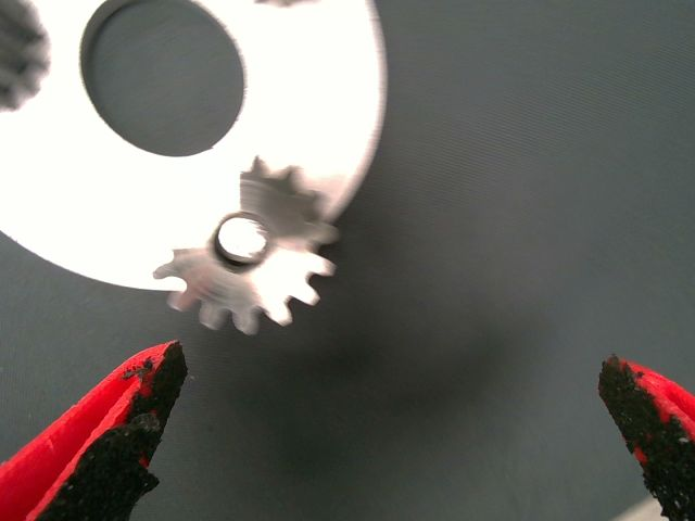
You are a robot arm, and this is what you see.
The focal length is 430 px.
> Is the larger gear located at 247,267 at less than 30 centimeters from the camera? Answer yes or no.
yes
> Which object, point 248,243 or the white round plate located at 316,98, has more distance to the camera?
white round plate located at 316,98
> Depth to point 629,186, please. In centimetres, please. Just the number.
18.4
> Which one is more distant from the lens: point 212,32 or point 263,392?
point 263,392
